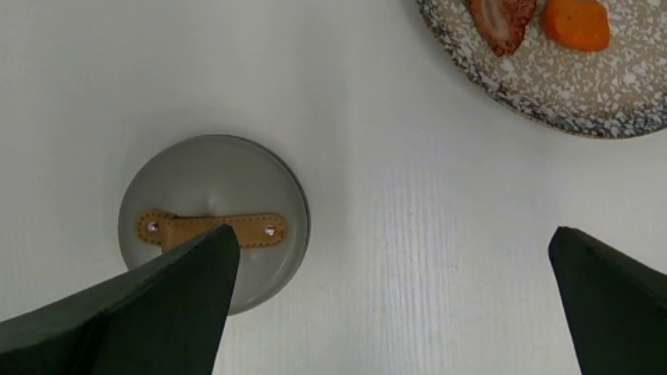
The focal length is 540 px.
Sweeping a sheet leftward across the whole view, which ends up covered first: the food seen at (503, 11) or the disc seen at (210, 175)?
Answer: The food
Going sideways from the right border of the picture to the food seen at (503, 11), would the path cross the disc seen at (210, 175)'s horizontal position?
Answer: No
